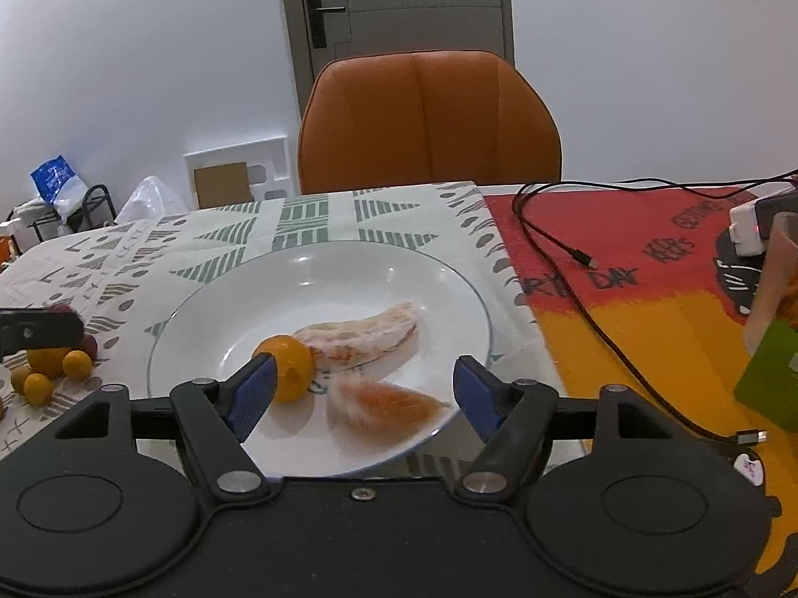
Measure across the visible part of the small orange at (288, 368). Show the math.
Actual size ~ 3.8 cm
Edge pixels: (274, 336), (301, 395)
Size in pixels = sqrt((301 - 274)**2 + (395 - 336)**2) = 65 px
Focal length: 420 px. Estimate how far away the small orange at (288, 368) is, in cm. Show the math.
Distance from the camera = focal length * actual size / size in pixels = 420 * 3.8 / 65 = 24.6 cm
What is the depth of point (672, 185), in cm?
47.4
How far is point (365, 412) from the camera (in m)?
0.207
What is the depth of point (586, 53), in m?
0.961
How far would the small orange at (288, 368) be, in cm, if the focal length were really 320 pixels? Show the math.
Distance from the camera = focal length * actual size / size in pixels = 320 * 3.8 / 65 = 18.7 cm
